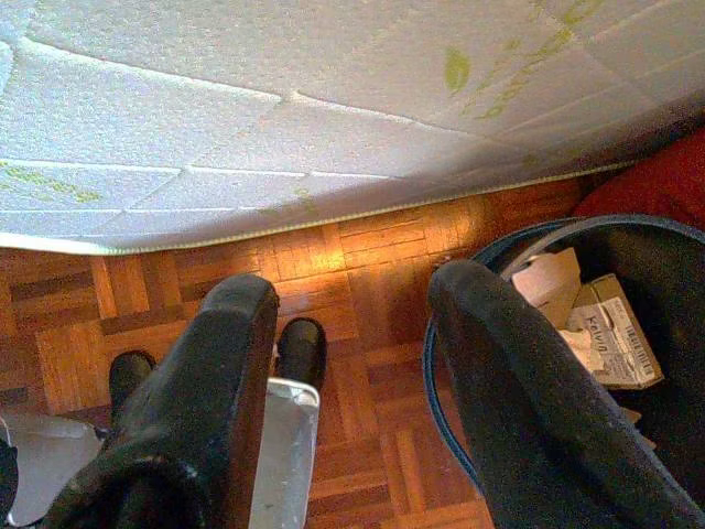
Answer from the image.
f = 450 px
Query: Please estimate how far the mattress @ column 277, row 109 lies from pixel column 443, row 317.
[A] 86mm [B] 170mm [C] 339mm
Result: B
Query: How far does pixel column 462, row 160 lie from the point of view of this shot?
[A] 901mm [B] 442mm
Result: B
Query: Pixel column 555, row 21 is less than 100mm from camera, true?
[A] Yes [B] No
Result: B
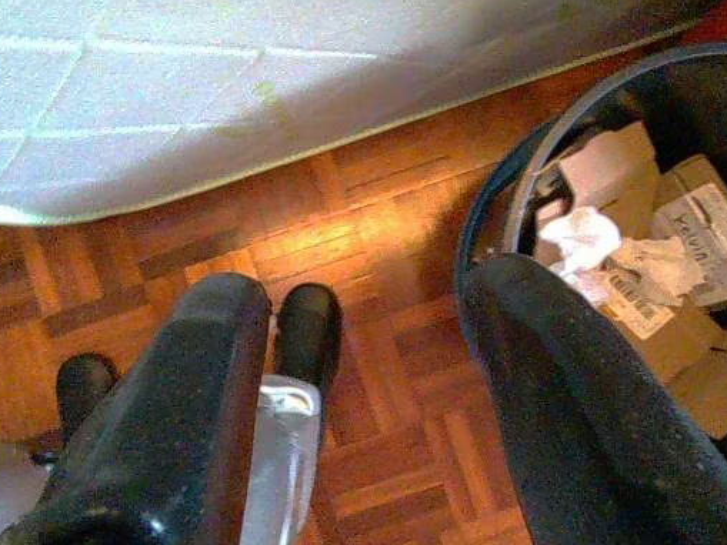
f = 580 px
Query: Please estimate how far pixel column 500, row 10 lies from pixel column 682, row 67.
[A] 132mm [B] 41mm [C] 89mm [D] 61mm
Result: A
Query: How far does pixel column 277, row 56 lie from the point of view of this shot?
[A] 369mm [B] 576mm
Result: A
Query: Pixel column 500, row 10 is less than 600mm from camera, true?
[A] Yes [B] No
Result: A
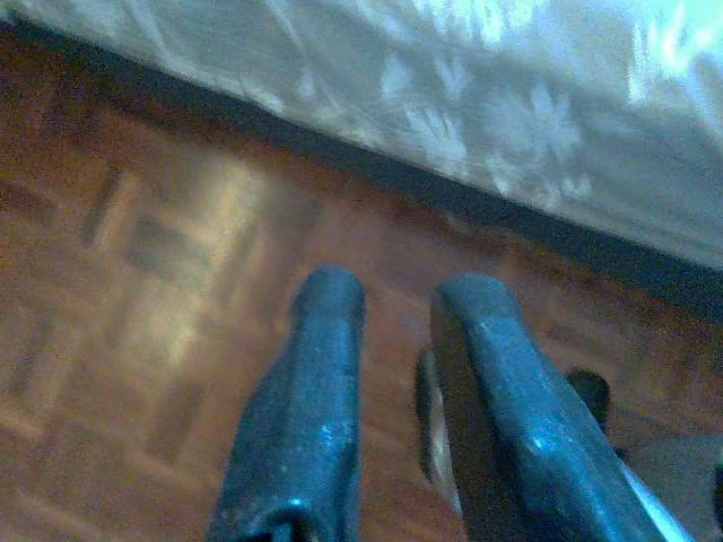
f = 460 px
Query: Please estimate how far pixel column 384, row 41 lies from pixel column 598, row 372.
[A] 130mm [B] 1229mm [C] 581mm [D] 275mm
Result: C
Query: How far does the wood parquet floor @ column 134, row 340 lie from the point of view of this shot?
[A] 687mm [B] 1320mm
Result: A
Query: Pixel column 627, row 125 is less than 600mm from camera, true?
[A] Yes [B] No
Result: A
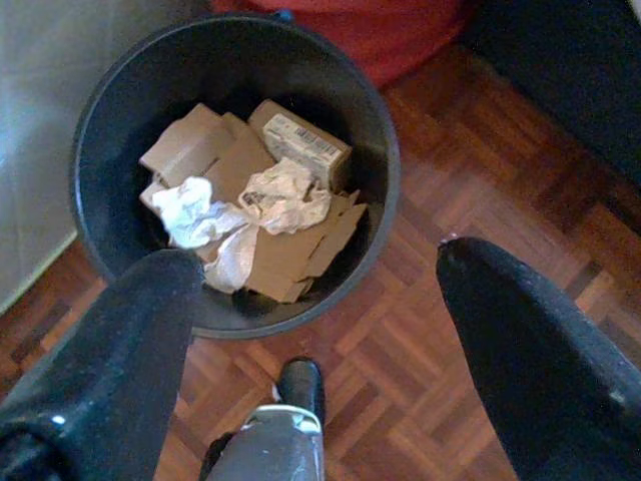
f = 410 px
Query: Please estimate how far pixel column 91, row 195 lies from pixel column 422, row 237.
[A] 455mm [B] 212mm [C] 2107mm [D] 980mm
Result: A
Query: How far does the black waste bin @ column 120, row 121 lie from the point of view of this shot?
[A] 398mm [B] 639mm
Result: A
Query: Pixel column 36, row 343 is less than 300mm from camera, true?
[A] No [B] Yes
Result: A
